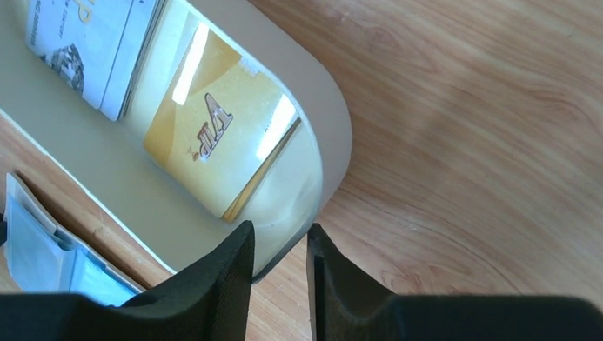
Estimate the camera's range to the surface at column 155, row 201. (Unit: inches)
Roughly 6.9 in from the viewpoint.
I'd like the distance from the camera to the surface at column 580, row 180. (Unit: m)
The camera is 0.124 m from the surface at column 580, row 180.
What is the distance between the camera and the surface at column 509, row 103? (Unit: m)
About 0.124 m.
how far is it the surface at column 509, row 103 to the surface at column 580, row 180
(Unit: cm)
I'd say 3.5 cm.
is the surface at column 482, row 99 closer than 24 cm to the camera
yes
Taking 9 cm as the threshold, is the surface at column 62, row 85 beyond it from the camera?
yes
